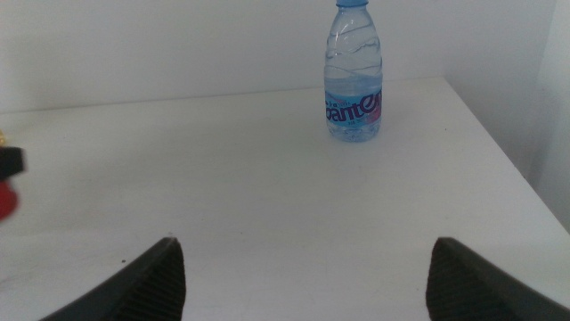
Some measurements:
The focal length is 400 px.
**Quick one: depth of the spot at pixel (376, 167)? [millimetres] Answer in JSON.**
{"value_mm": 424}

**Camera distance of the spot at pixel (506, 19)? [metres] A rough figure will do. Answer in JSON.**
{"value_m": 0.56}

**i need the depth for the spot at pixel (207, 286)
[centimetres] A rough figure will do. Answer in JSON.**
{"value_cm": 31}

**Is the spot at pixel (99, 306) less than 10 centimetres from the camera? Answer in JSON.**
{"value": true}

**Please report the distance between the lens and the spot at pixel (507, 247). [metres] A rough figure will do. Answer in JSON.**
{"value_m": 0.31}

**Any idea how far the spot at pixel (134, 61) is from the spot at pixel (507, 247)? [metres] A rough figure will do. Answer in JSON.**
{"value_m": 0.53}

